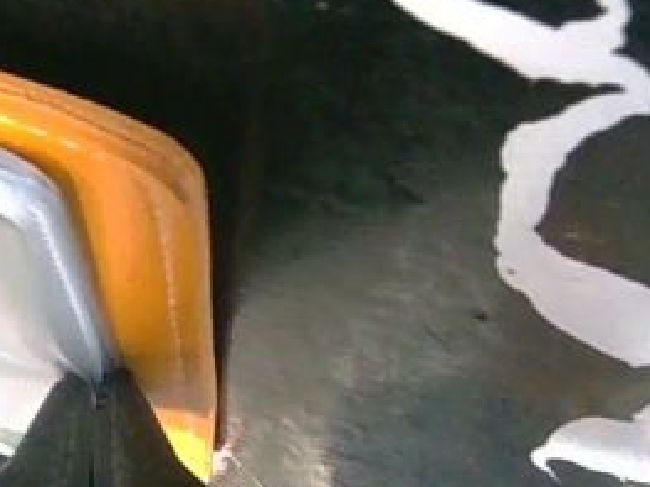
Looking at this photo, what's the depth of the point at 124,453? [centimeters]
10.6 cm.
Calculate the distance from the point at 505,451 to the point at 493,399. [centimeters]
1.3 cm.
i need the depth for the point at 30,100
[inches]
3.5 in.
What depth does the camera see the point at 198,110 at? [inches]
3.6 in.
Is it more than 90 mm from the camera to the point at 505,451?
Yes.
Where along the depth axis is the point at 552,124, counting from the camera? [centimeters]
7.9 cm.
